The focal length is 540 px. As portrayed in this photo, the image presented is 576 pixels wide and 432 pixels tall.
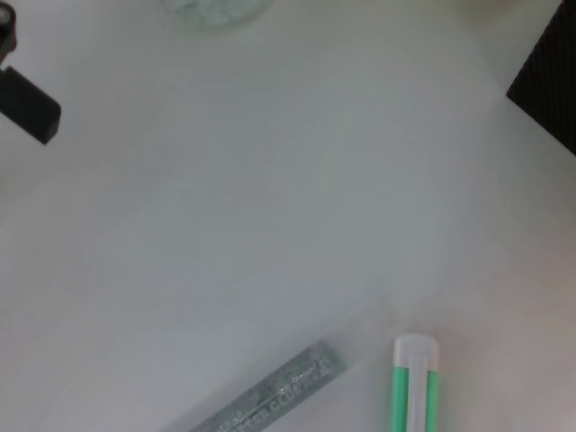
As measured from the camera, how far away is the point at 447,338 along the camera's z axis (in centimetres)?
20.4

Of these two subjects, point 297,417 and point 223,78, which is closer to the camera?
point 297,417

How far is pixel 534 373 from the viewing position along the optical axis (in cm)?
19.9

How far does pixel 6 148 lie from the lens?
0.24 m

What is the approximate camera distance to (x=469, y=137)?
22.4 cm

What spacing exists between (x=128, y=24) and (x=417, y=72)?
13.1 centimetres

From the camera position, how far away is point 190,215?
223 millimetres

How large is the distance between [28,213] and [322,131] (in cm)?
12.7

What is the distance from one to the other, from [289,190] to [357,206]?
2.9 centimetres

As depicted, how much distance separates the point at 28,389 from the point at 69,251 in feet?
0.18

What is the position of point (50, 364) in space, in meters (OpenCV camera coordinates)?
(-0.094, 0.057, 0.212)

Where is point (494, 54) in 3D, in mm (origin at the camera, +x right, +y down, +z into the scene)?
(85, -69, 233)

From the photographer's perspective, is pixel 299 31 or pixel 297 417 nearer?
pixel 297 417

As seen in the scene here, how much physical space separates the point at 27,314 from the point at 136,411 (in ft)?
0.19

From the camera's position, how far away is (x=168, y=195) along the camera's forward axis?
8.90 inches

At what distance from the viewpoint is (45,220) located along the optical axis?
227mm

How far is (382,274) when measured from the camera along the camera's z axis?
0.21 meters

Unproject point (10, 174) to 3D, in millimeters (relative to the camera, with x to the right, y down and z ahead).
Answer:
(-121, -18, 234)

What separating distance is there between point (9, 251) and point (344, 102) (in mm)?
151

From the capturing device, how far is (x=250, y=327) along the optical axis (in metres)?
0.21
